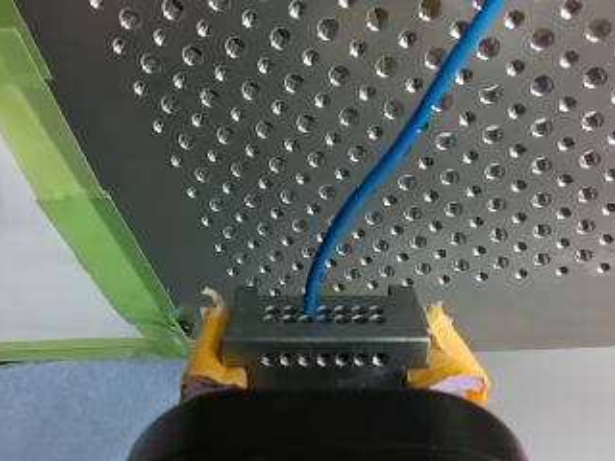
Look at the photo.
what's the gap in depth from the perforated table at (x=577, y=193) to the spot at (x=544, y=312)
Measure in m.
Answer: About 0.057m.
For this image, determine the depth of the spot at (x=122, y=68). Measure in m.
Answer: About 0.261m.
Along the viewing direction, how far away is the spot at (x=510, y=160), in m?
Answer: About 0.265m.
How far into the scene is the spot at (x=394, y=212), counting from the camera, in m?
Answer: About 0.296m.
